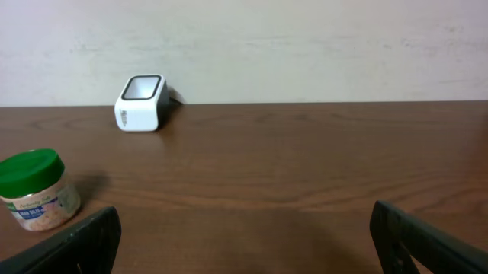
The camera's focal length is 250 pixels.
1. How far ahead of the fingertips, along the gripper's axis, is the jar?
151mm
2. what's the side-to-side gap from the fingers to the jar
230mm left
